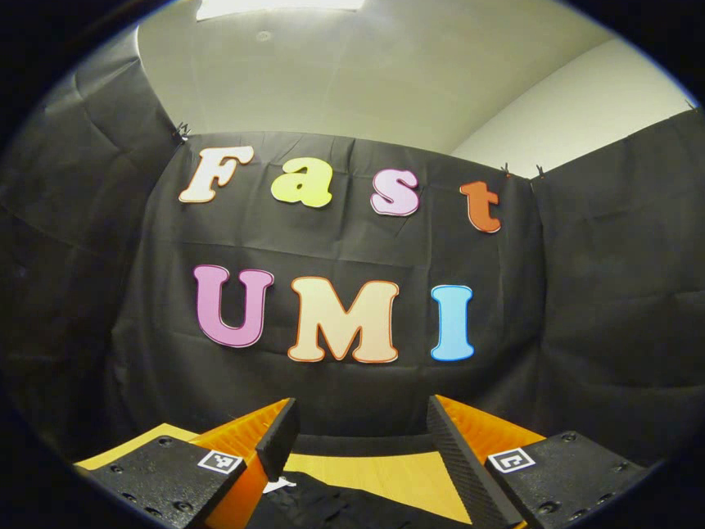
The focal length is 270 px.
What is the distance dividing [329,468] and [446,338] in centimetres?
57.1

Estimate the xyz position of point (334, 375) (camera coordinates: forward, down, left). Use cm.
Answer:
(73.1, 38.6, 5.9)

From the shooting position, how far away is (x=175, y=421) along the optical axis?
2.006 ft

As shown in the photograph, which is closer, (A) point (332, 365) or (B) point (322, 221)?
(A) point (332, 365)

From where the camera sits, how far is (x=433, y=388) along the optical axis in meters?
0.715

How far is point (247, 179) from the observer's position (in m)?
0.893

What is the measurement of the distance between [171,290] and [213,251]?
0.231 m

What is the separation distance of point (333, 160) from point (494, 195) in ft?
2.219

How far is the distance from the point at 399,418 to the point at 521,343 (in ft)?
1.633

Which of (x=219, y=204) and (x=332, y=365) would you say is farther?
(x=219, y=204)

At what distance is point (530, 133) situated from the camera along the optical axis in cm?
123.8

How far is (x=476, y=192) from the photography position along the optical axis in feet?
3.077

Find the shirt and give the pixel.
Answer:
[333, 525]

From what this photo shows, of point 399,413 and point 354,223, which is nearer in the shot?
point 399,413

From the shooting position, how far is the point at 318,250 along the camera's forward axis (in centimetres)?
84.8

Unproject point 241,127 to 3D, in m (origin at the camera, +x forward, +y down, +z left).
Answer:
(1.987, -1.486, 1.074)

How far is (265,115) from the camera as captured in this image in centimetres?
185.4

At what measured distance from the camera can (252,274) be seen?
80.4 centimetres
